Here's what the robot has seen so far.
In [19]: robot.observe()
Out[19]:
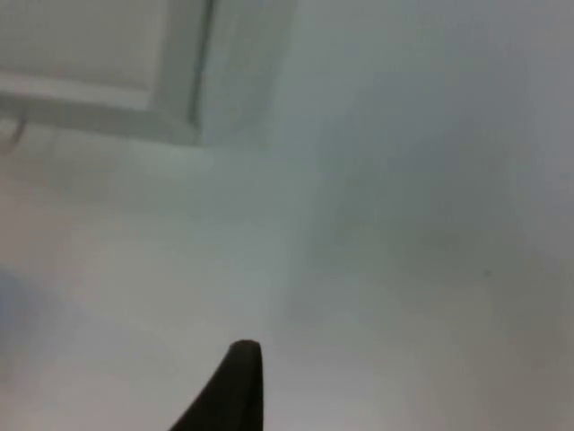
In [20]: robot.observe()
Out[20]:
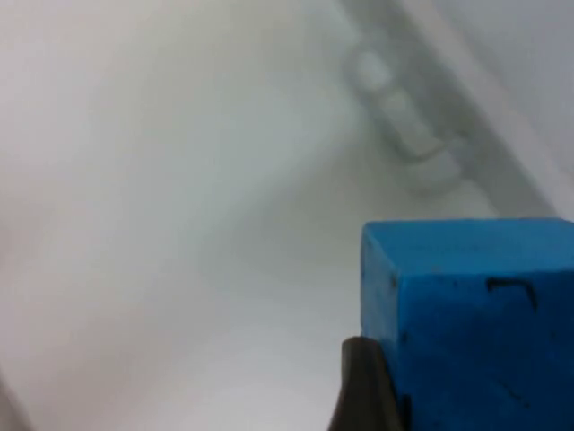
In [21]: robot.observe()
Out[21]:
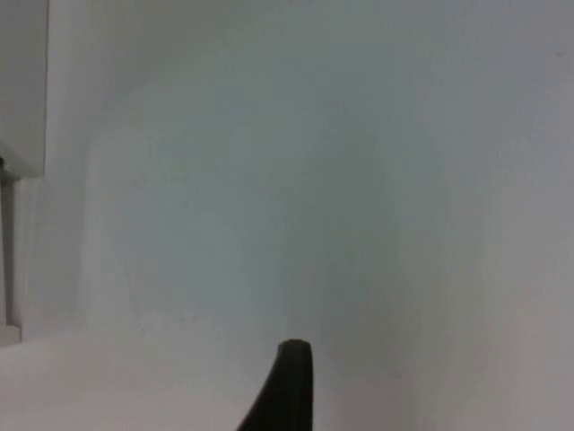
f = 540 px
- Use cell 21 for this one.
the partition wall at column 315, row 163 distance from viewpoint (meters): 0.435
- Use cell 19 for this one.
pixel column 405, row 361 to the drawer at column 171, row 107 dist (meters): 0.221
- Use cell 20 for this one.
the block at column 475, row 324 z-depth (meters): 0.090
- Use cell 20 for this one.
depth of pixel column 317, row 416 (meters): 0.284
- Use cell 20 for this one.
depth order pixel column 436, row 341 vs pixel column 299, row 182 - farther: pixel column 299, row 182
